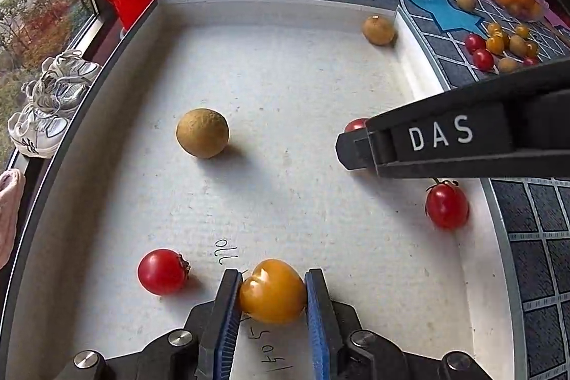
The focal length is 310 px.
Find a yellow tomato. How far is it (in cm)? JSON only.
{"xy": [273, 294], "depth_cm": 10.5}
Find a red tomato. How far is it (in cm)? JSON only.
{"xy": [163, 271], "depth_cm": 11.4}
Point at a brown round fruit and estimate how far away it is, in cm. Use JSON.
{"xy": [202, 131], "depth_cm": 14.4}
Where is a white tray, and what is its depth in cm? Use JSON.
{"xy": [290, 69], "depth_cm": 20.7}
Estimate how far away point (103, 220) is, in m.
0.14
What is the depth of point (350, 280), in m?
0.13
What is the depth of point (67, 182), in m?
0.13
